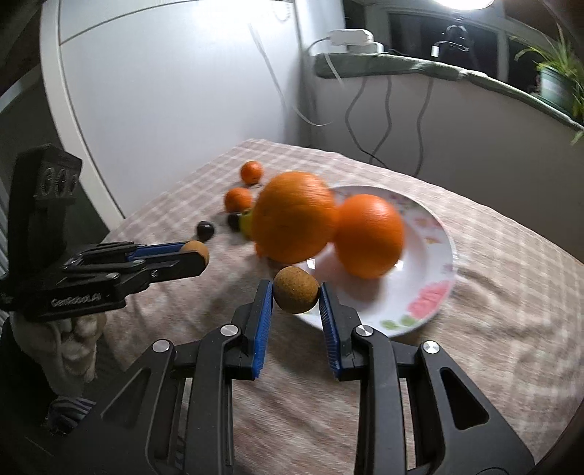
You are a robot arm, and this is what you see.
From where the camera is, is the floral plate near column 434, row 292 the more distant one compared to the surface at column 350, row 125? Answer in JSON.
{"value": false}
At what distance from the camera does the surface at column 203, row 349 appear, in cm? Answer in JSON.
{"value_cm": 6.5}
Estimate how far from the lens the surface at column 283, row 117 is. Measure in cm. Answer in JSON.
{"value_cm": 61.0}
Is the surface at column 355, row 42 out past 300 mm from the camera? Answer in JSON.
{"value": true}
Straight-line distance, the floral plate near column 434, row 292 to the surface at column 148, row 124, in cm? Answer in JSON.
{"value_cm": 50.6}
